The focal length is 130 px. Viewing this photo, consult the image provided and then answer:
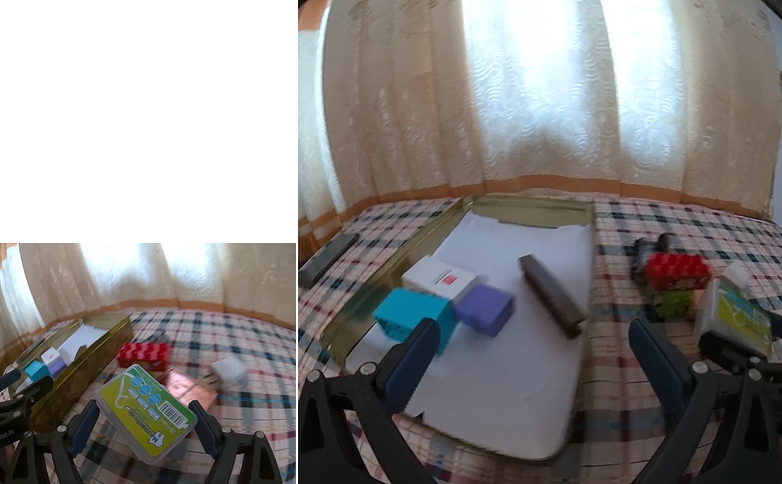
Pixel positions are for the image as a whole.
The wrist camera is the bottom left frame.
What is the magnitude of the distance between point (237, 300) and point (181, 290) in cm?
17.4

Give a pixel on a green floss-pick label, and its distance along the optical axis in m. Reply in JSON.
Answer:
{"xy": [146, 411], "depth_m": 0.093}

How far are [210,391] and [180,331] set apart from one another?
17.6 centimetres

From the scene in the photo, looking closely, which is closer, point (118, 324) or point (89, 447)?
point (89, 447)

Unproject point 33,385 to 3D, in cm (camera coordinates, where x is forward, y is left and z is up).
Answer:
(9.1, 11.0, -2.1)

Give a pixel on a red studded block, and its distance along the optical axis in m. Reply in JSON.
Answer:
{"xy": [144, 355], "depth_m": 0.155}

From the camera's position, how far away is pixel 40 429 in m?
0.118

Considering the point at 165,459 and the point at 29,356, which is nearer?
the point at 165,459

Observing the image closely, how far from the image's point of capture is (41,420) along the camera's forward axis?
4.78 inches

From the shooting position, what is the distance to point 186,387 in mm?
151

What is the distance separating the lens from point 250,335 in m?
0.242

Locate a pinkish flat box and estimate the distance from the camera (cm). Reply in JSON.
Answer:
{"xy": [187, 387], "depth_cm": 15.1}

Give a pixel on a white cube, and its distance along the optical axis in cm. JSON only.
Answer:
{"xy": [228, 372], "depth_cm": 15.1}

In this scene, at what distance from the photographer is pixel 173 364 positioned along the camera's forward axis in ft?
0.688

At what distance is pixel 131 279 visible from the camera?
37.7cm

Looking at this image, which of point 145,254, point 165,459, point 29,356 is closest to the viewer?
point 165,459

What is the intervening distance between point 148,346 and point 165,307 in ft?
0.952

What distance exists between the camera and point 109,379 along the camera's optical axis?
0.201 m

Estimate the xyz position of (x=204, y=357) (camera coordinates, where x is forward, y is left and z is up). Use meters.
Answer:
(0.210, -0.095, 0.010)

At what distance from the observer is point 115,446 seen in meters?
0.122

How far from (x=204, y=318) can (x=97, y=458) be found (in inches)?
14.60
